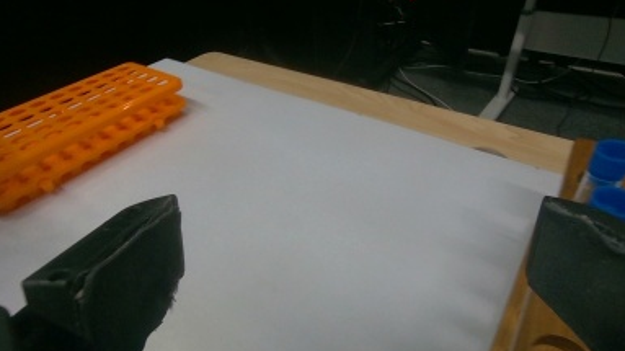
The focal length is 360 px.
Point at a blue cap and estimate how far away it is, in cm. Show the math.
Location: (617, 152)
Opposite edges: (606, 179), (622, 140)
Size in the image = √((622 − 606)² + (179 − 140)²) = 42 px
Actual size ≈ 2.0 cm
Depth = focal length × actual size / size in the image = 360 × 2.0 / 42 = 17.1 cm
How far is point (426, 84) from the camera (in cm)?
181.1
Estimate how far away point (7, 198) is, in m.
0.335
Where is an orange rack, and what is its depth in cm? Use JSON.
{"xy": [48, 137], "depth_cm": 36.2}
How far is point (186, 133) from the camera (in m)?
0.434
